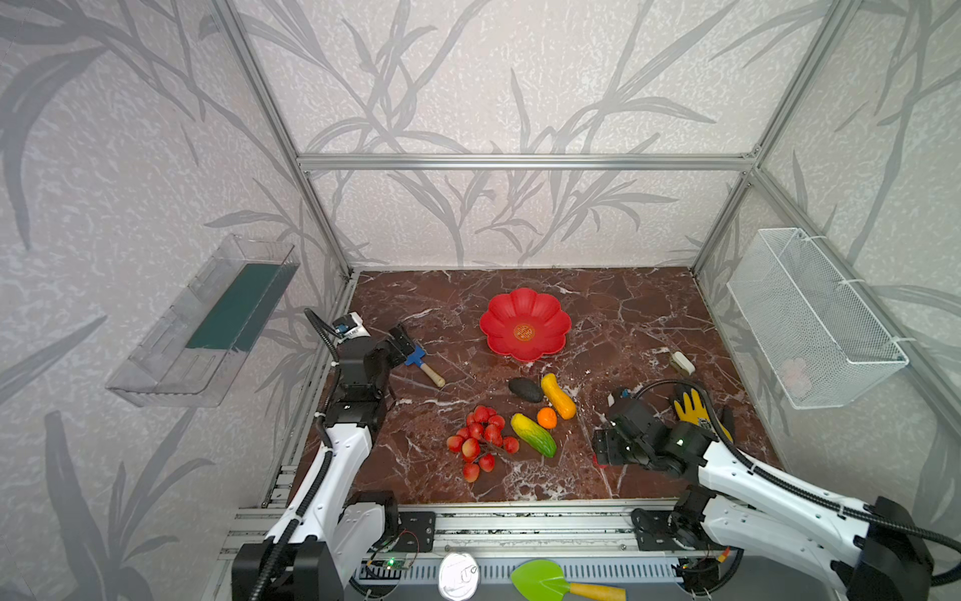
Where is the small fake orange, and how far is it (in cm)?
(547, 416), 87.5 cm
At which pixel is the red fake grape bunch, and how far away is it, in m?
(478, 443), 0.815 m
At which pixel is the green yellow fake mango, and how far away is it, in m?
(535, 435), 0.845 m
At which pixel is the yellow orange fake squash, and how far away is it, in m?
(566, 406), 0.900 m
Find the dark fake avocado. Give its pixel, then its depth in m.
(531, 391), 0.911 m
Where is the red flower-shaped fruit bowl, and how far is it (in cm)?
(525, 324), 110.4 cm
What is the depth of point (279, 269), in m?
0.729
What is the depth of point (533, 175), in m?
1.026
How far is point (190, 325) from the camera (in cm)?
66.3
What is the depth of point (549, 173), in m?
1.023
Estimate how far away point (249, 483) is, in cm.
81.8
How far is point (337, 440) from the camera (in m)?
0.538
